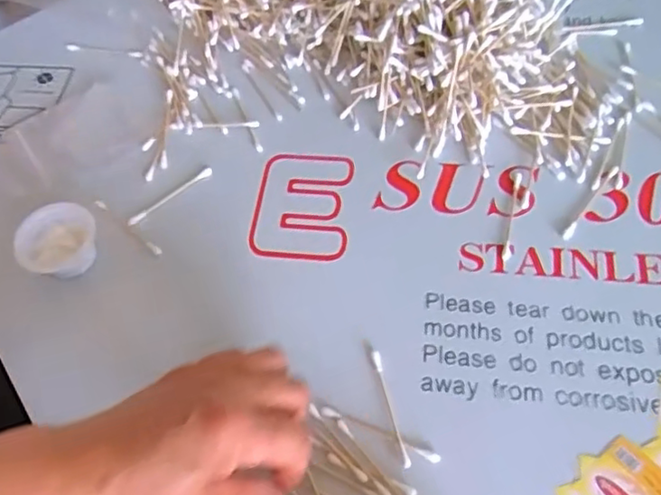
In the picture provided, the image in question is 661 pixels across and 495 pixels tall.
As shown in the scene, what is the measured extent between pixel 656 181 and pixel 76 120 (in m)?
0.445

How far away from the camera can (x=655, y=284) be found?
0.405 meters

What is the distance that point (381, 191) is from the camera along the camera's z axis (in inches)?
18.10

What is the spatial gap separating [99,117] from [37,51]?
0.399 ft

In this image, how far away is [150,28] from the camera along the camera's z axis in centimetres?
56.1

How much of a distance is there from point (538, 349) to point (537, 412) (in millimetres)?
40

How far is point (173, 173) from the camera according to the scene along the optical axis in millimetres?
483

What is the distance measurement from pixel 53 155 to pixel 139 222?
9.7cm

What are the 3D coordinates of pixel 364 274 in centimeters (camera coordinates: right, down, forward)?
(2.3, 1.8, 42.4)

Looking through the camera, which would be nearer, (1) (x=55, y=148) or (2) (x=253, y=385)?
(2) (x=253, y=385)

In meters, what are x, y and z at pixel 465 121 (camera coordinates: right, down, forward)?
(0.103, -0.096, 0.479)

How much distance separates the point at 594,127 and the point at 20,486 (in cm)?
42.8

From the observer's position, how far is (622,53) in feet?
1.668

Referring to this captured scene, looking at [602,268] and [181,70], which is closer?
[602,268]

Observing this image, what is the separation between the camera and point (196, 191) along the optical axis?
0.469 metres

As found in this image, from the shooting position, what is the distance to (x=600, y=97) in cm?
48.3

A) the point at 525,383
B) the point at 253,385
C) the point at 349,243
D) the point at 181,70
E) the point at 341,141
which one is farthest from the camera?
the point at 181,70

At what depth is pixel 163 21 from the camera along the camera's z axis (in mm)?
559

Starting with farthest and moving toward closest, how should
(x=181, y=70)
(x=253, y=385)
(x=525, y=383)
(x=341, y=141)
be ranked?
(x=181, y=70)
(x=341, y=141)
(x=525, y=383)
(x=253, y=385)

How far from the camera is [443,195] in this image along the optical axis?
17.83 inches

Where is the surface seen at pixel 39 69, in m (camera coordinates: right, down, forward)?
(-0.259, -0.159, 0.556)

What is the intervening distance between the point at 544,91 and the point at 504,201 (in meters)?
0.098

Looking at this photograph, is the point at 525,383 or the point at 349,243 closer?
the point at 525,383
